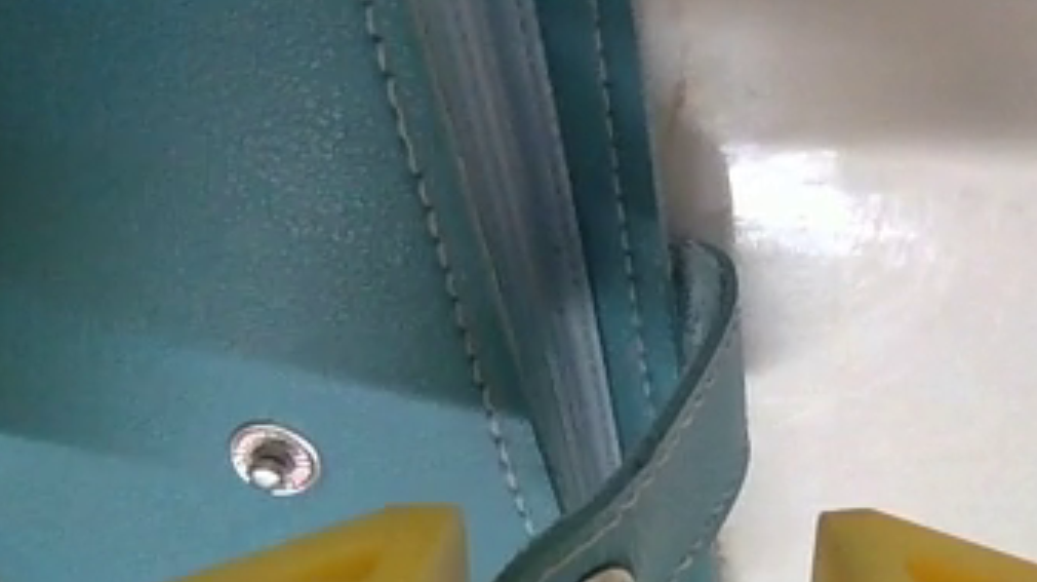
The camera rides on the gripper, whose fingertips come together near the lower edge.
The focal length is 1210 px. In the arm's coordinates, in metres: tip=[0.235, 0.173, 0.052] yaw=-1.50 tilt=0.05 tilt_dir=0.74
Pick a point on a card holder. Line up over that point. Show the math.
Card holder: at (133, 155)
Going straight down, the gripper lands at: (643, 545)
Error right in the picture ≈ -0.044 m
Error up in the picture ≈ 0.025 m
Picture right, in the arm's axes = (cos(yaw), sin(yaw)) = (cos(-1.50), sin(-1.50)) = (0.071, -0.997)
Picture up, in the arm's axes = (-sin(yaw), cos(yaw)) = (0.997, 0.071)
Move = error right × picture right + error up × picture up = -0.044 × (0.071, -0.997) + 0.025 × (0.997, 0.071) = (0.022, 0.046) m
Goal = tip + move = (0.235, 0.173) + (0.022, 0.046) = (0.257, 0.219) m
Distance to move = √(0.022² + 0.046²) = 0.051 m
Lined up before the move (within 0.02 m)? 0.051 ≥ 0.02, so no
